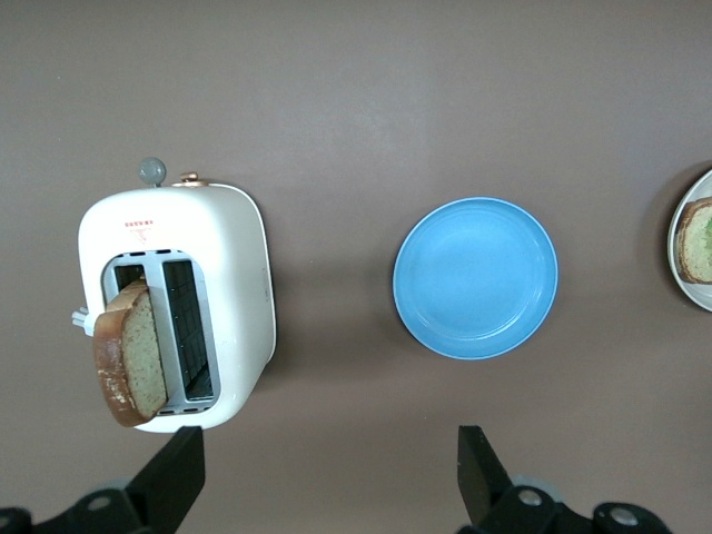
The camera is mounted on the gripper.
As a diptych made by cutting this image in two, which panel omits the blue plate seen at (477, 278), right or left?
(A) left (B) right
A
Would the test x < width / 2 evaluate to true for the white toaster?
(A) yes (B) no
A
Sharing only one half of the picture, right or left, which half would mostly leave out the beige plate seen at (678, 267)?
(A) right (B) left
B
